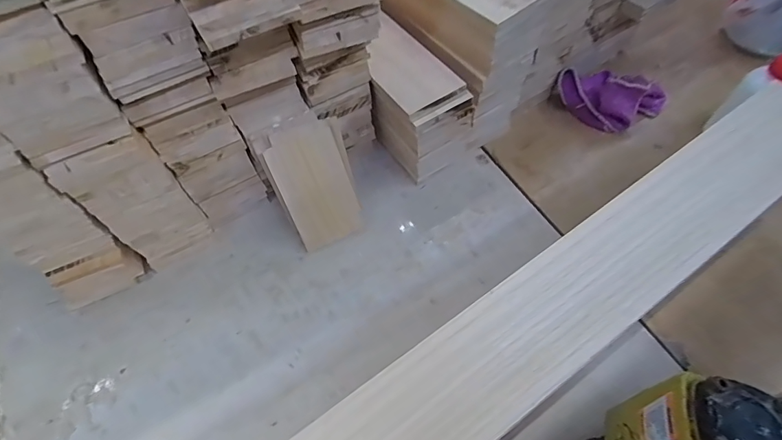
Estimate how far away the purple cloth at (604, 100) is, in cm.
56.6
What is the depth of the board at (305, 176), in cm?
48.2
